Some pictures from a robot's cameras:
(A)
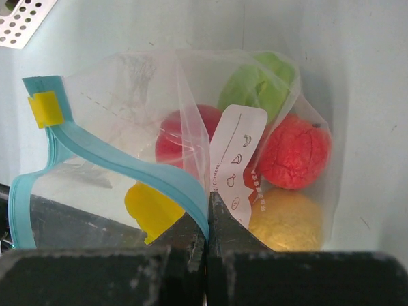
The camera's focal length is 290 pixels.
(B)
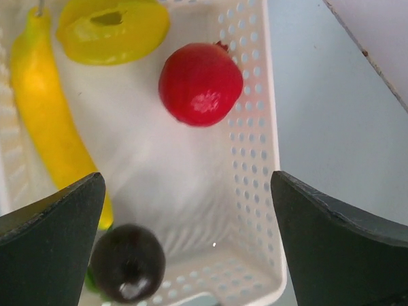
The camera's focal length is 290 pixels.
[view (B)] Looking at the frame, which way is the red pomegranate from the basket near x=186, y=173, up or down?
up
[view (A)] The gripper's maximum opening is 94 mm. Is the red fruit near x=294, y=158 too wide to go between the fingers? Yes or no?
no
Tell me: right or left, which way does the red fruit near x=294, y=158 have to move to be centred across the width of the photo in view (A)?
left
